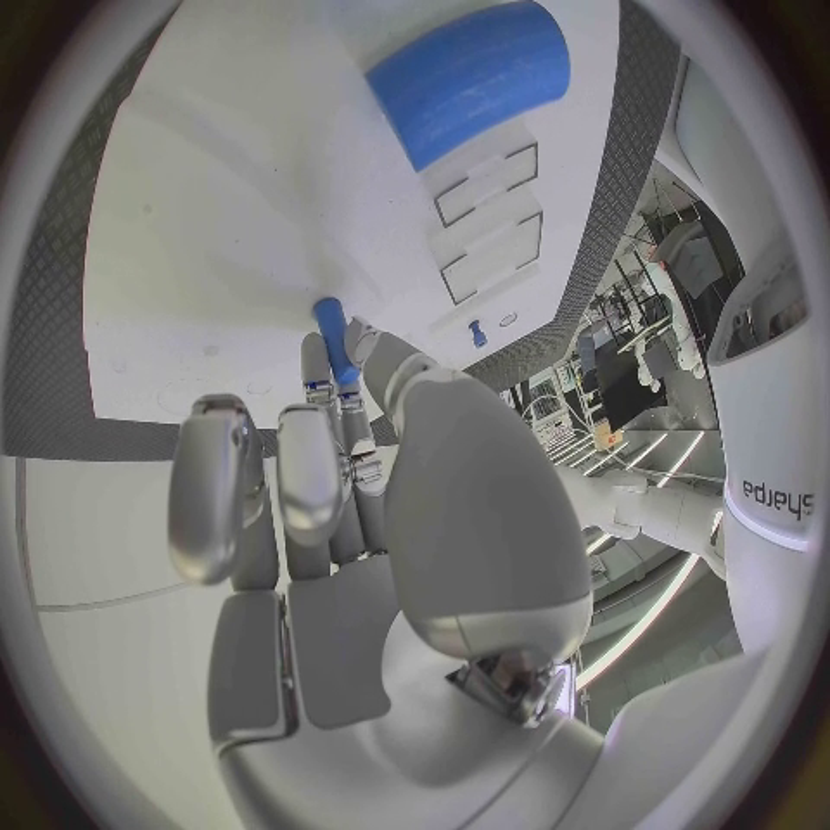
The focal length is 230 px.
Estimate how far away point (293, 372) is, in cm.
18.2
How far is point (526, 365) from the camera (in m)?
0.49
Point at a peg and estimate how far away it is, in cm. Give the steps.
Position in the image: (331, 339)
Edges: (324, 298), (347, 385)
Span in the image = √((347 - 324)² + (385 - 298)²) = 90 px
True span ≈ 4.7 cm
Depth = focal length × true span / span in the image = 230 × 4.7 / 90 = 12.0 cm
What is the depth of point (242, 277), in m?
0.09
